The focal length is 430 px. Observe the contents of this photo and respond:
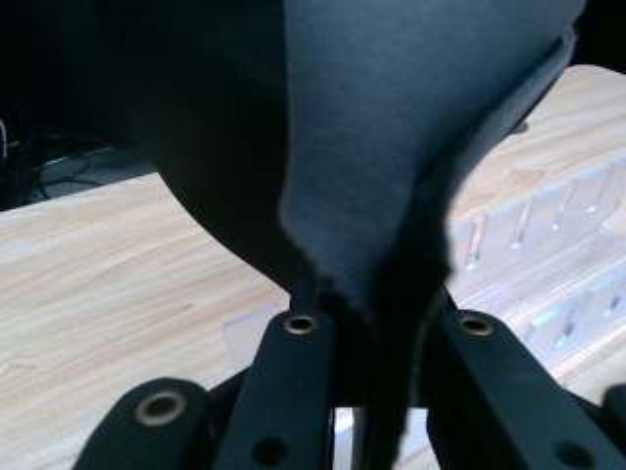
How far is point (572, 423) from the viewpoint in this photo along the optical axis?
0.051 meters

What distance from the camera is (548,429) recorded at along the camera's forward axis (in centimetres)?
5.0

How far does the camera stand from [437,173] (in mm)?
73

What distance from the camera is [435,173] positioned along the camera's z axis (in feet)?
0.239

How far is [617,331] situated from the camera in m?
0.336

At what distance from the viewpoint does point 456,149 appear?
7.3 cm
